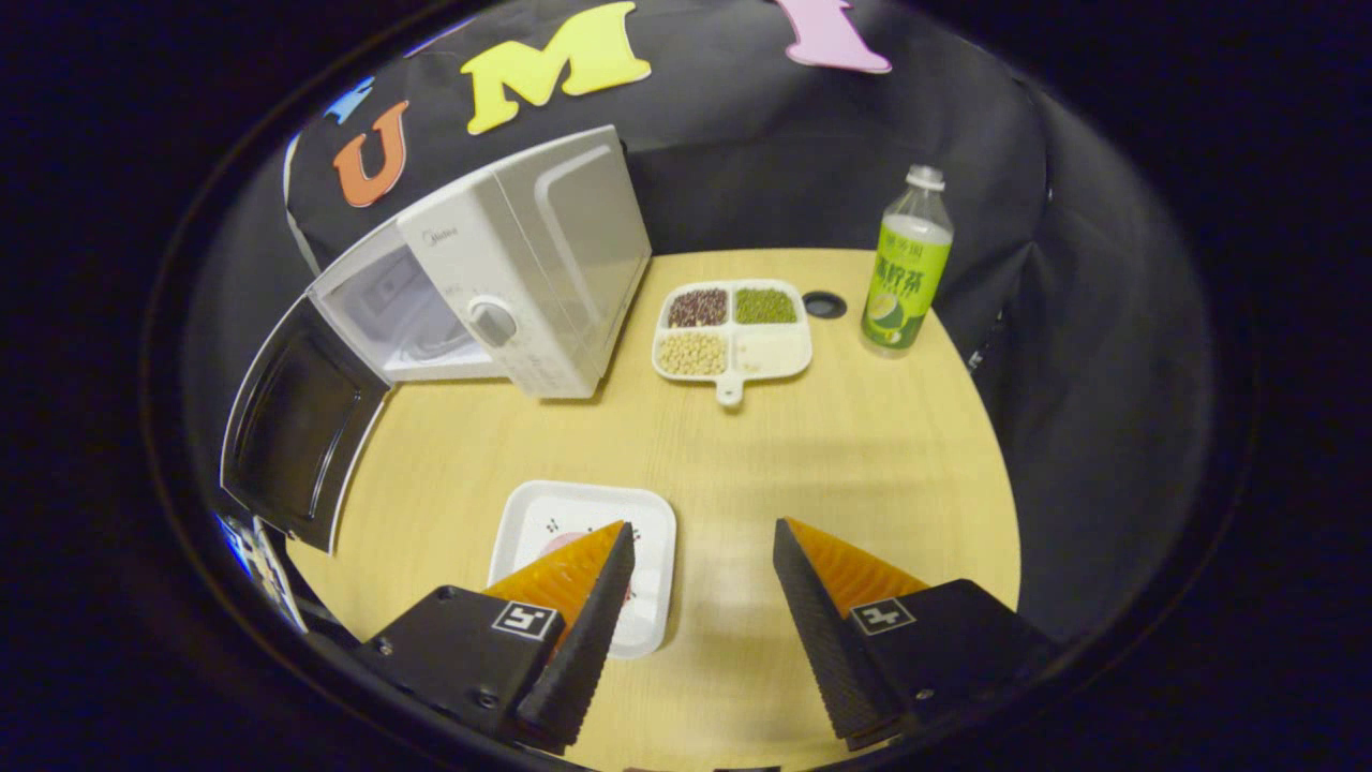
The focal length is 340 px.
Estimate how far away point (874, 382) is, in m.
0.30
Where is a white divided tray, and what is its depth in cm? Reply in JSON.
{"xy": [734, 337], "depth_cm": 34.6}
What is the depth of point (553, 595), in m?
0.08
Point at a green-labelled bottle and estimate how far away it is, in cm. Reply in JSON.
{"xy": [909, 263], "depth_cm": 21.5}
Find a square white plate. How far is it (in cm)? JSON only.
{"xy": [652, 560], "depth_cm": 22.7}
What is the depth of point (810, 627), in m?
0.08
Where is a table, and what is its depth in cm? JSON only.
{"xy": [858, 451], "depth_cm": 25.8}
